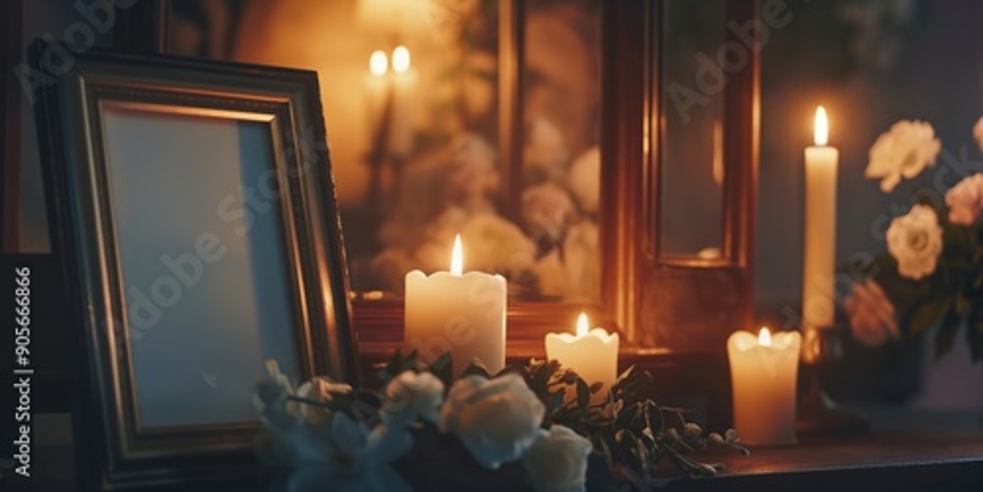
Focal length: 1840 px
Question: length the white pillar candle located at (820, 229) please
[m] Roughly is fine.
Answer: 0.2 metres.

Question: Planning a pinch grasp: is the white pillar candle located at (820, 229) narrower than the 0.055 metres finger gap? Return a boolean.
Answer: True

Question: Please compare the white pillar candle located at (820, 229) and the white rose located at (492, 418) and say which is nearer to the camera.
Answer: The white rose.

